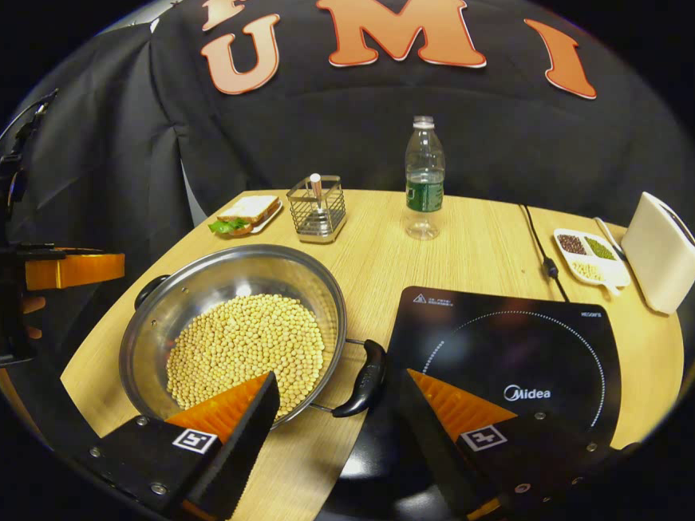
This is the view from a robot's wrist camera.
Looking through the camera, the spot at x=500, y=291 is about 308 millimeters away.
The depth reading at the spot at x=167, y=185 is 756 millimeters.
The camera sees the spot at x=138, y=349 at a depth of 223 millimeters.
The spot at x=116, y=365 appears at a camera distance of 256 millimeters.
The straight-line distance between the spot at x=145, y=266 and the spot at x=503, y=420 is 1150 millimeters.
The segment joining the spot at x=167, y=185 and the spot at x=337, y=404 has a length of 963 millimeters.
